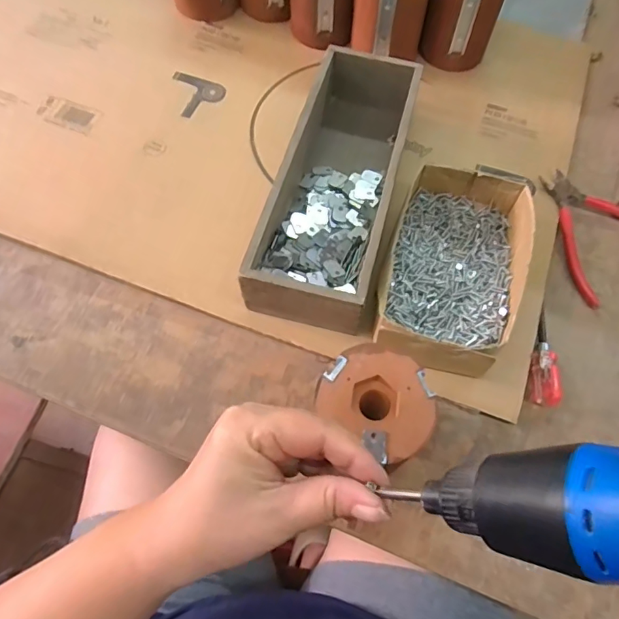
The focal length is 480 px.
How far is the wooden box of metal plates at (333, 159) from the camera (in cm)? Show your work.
Edges: (359, 52), (299, 323)
Actual span ~ 26.4 cm
Apparent span = sqrt((359 - 299)**2 + (323 - 52)**2) = 278 px
Depth = focal length * actual span / apparent span = 480 * 26.4 / 278 = 45.6 cm
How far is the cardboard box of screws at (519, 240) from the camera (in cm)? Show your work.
Edges: (485, 173), (428, 368)
Actual span ~ 17.9 cm
Apparent span = sqrt((485 - 428)**2 + (368 - 173)**2) = 203 px
Depth = focal length * actual span / apparent span = 480 * 17.9 / 203 = 42.3 cm
